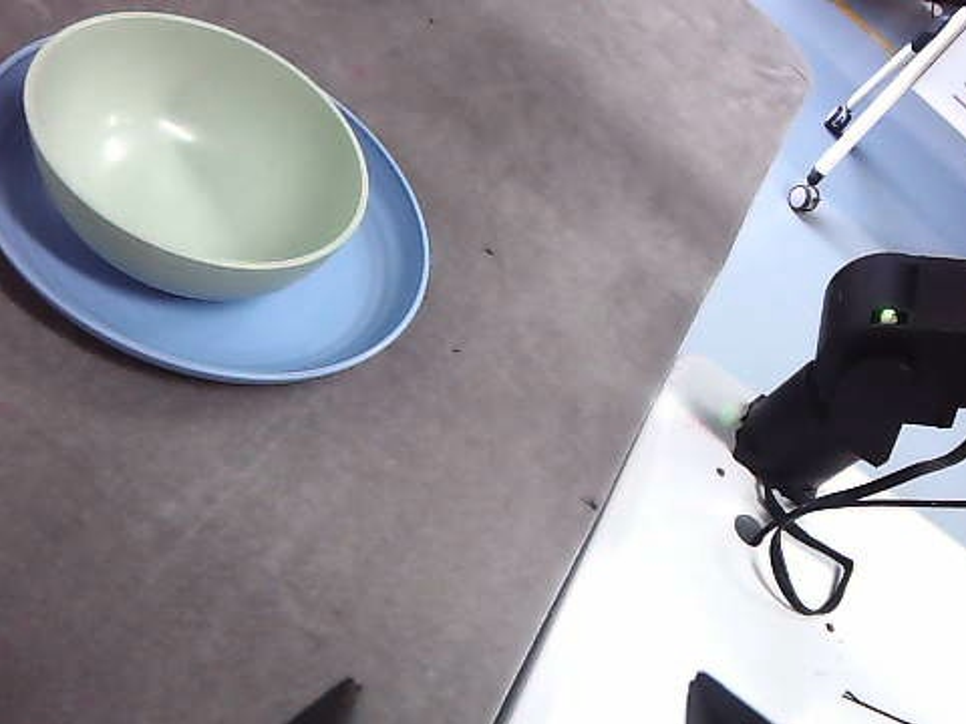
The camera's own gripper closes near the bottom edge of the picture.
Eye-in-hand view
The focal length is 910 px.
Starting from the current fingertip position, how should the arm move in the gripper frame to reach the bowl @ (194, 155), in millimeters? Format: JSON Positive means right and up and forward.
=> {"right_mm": -164, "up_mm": 64, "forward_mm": 370}
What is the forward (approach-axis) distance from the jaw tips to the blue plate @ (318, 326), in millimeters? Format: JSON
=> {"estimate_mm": 333}
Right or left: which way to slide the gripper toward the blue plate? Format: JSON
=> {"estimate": "left"}
